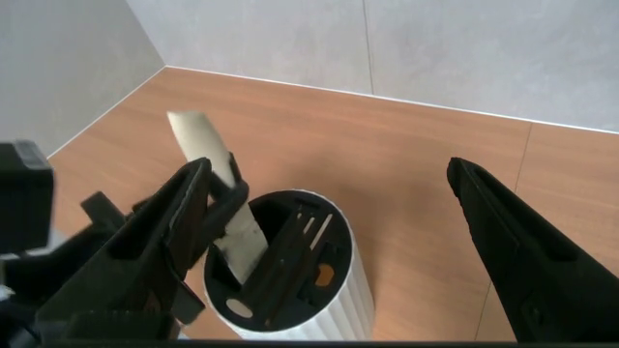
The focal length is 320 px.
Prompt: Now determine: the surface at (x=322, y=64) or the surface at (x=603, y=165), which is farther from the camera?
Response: the surface at (x=322, y=64)

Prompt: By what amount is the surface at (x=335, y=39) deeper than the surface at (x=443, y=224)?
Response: 5.7 in

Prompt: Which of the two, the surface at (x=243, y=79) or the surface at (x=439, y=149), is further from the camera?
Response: the surface at (x=243, y=79)

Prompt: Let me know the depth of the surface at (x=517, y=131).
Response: 21.1 in

